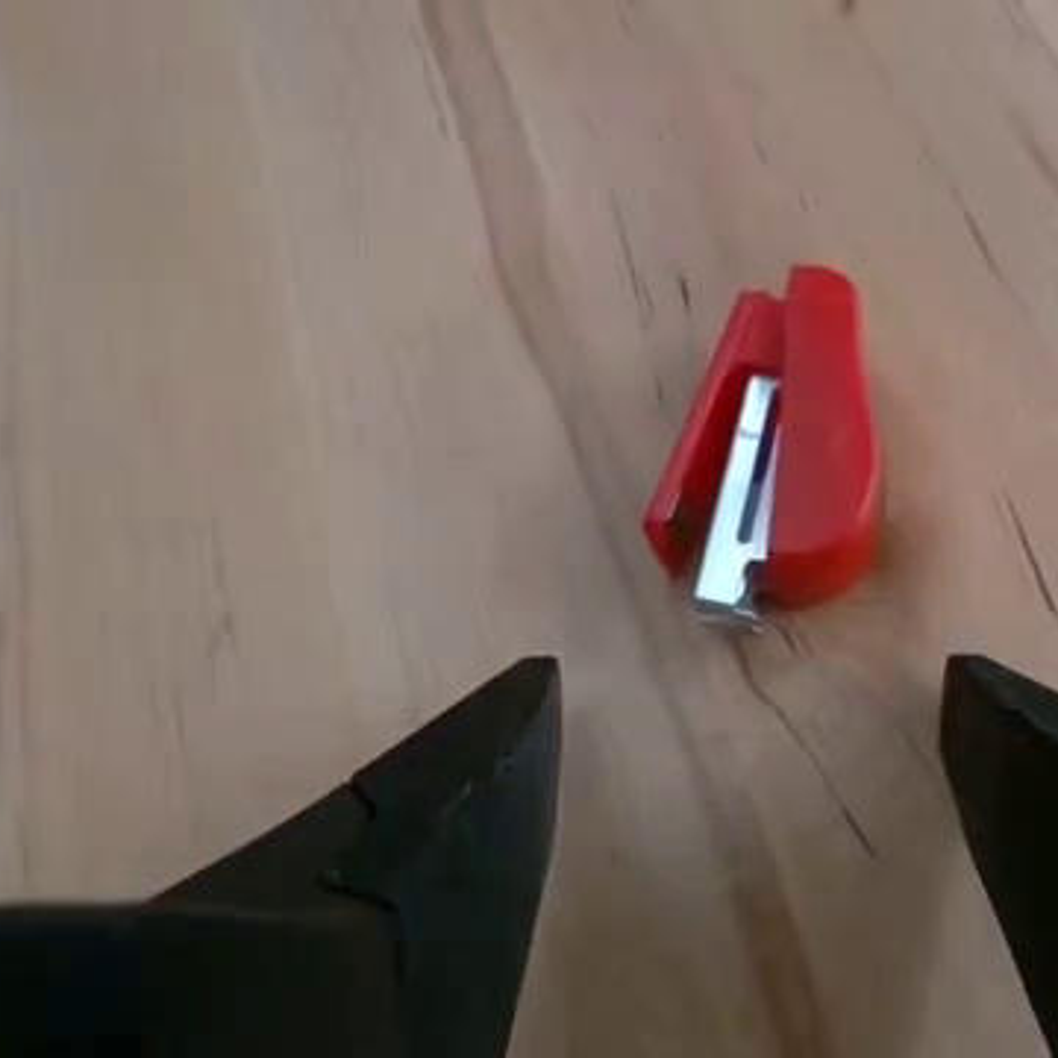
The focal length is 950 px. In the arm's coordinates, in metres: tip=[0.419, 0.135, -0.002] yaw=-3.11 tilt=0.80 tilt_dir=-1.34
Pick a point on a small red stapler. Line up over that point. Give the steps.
Small red stapler: pixel (780, 442)
Going straight down, the gripper lands at: (773, 706)
Offset right in the picture ≈ 0.004 m
Offset up in the picture ≈ 0.028 m
Picture right, in the arm's axes = (cos(yaw), sin(yaw)) = (cos(-3.11), sin(-3.11)) = (-1.000, -0.032)
Picture up, in the arm's axes = (-sin(yaw), cos(yaw)) = (0.032, -1.000)
Move = offset right * picture right + offset up * picture up = 0.004 * (-1.000, -0.032) + 0.028 * (0.032, -1.000) = (-0.003, -0.028) m
Target = tip + move = (0.419, 0.135) + (-0.003, -0.028) = (0.416, 0.107) m
Length of the move = sqrt((-0.003)^2 + (-0.028)^2) = 0.028 m
Already lined up (within 0.02 m)? 0.028 >= 0.02, so no
